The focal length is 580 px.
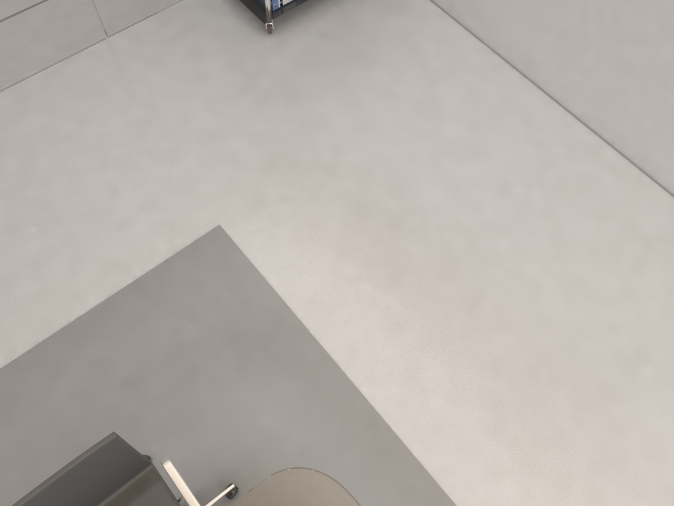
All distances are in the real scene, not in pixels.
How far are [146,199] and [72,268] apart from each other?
0.52 m

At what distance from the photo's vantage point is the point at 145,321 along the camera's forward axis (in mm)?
2852

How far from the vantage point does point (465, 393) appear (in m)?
2.76

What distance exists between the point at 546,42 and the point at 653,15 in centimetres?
67

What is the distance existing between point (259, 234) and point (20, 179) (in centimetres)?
136

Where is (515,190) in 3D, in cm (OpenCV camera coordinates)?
(100, -35, 328)

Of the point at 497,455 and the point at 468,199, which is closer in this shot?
the point at 497,455

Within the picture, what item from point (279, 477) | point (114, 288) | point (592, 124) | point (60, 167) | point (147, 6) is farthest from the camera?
point (147, 6)

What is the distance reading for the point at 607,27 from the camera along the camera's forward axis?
302 centimetres

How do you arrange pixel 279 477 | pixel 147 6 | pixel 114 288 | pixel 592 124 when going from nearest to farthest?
1. pixel 279 477
2. pixel 114 288
3. pixel 592 124
4. pixel 147 6

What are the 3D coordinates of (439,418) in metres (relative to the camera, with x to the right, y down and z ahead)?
(0.47, 0.77, 2.70)

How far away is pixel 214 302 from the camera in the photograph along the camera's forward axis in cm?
291

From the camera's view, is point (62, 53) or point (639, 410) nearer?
point (639, 410)

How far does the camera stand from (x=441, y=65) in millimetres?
3683

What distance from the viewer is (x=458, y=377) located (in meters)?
2.79

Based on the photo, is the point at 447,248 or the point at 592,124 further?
the point at 592,124

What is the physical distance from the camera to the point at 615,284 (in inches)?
120

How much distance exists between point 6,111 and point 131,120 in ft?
2.39

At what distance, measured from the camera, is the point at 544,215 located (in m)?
3.22

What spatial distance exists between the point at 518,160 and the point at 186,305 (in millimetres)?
2020

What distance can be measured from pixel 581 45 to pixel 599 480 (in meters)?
2.25

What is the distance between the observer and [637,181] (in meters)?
3.34

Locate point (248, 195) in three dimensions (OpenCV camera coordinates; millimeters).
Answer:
(-486, -316, 3202)
